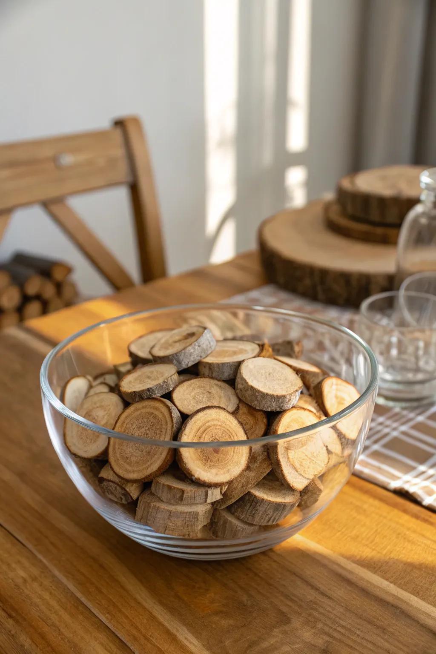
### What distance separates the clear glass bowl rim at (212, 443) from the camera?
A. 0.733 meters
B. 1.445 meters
A

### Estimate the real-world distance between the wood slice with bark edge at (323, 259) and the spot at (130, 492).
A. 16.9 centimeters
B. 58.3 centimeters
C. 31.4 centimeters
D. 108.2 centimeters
B

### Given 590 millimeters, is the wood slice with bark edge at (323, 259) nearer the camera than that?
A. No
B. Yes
A

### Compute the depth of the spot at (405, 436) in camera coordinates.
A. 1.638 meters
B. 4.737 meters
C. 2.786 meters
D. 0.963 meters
D

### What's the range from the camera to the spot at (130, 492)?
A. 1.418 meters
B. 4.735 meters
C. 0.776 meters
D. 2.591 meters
C

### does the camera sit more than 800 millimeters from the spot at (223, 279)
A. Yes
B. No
A

